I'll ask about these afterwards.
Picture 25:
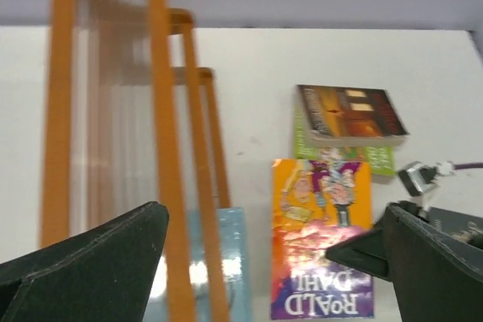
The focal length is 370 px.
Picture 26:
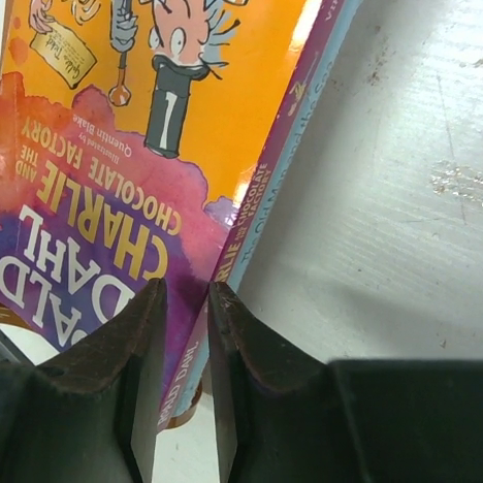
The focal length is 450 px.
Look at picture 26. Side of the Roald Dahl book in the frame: left.
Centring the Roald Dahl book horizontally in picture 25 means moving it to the left.
